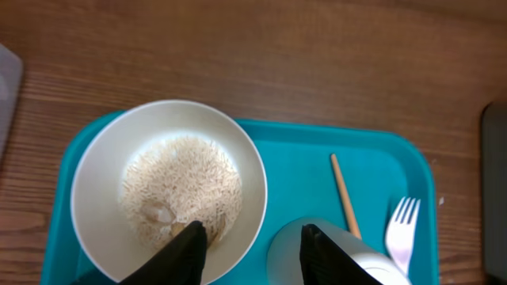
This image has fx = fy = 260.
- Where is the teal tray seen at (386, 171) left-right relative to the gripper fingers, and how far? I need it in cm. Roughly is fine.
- 12 cm to the right.
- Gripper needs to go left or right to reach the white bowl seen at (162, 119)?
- Left, no doubt.
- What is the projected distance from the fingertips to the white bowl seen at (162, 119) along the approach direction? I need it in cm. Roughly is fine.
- 10 cm forward.
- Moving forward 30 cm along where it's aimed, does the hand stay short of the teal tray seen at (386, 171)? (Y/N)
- N
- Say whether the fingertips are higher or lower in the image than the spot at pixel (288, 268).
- In the image, the fingertips appear higher than the spot at pixel (288, 268).
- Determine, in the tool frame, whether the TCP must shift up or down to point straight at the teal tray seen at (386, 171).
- The gripper should go down.
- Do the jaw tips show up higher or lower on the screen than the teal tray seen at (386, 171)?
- In the 2D image, the jaw tips appear lower than the teal tray seen at (386, 171).
